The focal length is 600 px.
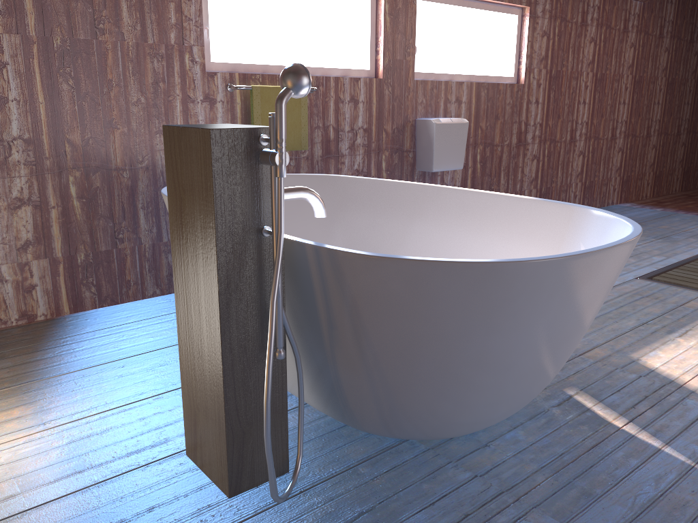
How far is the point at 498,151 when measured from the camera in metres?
4.86

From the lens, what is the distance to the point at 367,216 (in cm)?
295

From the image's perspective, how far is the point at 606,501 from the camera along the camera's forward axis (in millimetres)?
1587

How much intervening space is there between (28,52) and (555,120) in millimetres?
4156

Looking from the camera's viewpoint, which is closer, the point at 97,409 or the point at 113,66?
the point at 97,409

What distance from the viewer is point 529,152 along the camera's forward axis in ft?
16.8

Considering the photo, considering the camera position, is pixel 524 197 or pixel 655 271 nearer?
pixel 524 197

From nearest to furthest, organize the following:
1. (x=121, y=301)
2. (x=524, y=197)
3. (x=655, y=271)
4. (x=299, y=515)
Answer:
(x=299, y=515), (x=524, y=197), (x=121, y=301), (x=655, y=271)

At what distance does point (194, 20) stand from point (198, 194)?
6.57 ft

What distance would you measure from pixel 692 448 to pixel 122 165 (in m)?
2.67

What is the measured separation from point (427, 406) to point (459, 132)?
2938 mm

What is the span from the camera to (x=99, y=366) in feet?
7.83

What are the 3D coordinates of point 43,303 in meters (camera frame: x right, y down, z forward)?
(-1.46, 0.20, 2.89)

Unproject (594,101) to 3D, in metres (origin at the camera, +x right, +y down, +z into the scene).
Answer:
(2.28, -1.49, 5.62)

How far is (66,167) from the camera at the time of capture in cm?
284

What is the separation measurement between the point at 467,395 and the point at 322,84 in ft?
8.23

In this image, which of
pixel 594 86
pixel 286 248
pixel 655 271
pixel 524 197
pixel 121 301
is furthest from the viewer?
pixel 594 86

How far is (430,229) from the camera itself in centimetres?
272

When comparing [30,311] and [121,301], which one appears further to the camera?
[121,301]

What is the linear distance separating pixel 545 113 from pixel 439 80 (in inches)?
50.7

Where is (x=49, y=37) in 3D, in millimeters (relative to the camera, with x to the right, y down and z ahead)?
(-1330, -994, 2684)

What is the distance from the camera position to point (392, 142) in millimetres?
4113

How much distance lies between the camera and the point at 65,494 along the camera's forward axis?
63.2 inches
